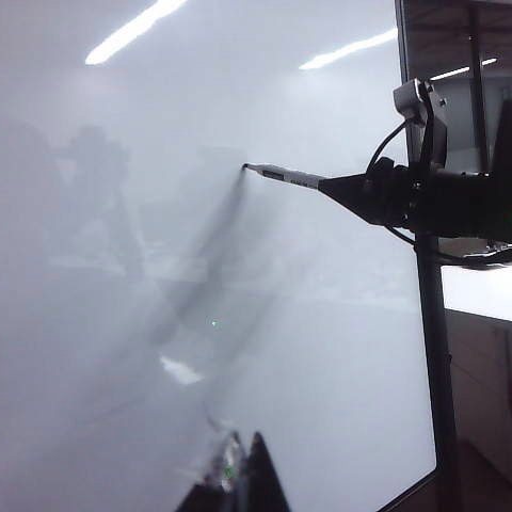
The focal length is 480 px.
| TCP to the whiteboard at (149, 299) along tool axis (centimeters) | 32.3 |
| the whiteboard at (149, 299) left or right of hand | left |
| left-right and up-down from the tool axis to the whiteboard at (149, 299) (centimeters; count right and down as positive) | [-12.9, 18.2] |
